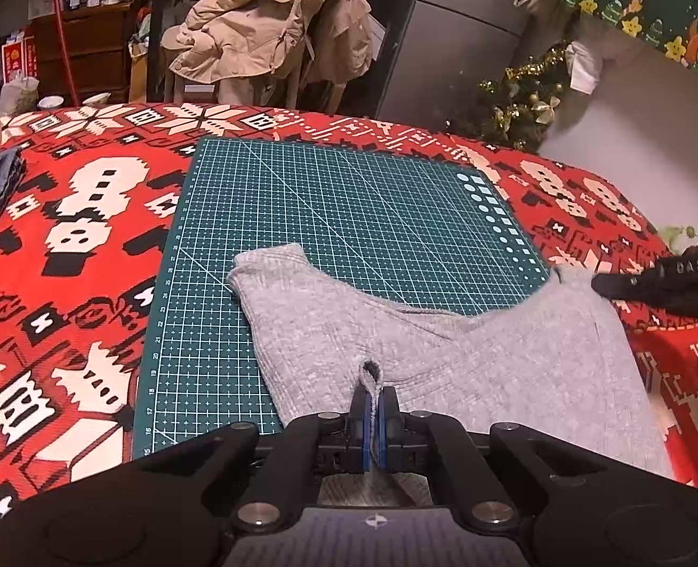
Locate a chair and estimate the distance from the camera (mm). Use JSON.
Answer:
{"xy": [293, 87], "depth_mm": 984}

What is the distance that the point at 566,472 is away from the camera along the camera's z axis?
0.068 m

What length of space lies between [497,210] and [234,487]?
1.132ft

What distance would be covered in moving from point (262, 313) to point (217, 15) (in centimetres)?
104.3

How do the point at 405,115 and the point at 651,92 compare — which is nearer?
the point at 651,92

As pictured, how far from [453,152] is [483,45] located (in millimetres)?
1292

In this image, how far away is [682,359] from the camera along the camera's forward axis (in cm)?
26.9

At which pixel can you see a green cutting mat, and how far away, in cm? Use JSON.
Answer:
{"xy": [325, 210], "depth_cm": 29.2}

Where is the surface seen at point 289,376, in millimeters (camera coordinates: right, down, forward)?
(-26, 40, 167)

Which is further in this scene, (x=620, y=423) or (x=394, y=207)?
(x=394, y=207)

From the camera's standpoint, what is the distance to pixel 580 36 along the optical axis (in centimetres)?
100.6

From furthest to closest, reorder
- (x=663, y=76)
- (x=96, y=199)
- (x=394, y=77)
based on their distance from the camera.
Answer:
(x=394, y=77), (x=663, y=76), (x=96, y=199)

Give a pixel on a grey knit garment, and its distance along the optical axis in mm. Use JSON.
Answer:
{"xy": [432, 349], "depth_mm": 197}

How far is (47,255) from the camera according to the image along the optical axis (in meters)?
0.202

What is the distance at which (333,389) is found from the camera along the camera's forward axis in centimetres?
16.5

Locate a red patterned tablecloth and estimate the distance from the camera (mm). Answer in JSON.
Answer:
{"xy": [58, 253], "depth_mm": 206}

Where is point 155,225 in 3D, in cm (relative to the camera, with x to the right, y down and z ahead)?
(-13.1, -4.0, 24.4)

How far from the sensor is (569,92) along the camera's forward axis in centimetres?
119.9

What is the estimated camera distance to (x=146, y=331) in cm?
18.5

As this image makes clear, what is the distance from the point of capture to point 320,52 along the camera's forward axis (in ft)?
3.121

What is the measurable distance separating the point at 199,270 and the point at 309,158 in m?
0.167
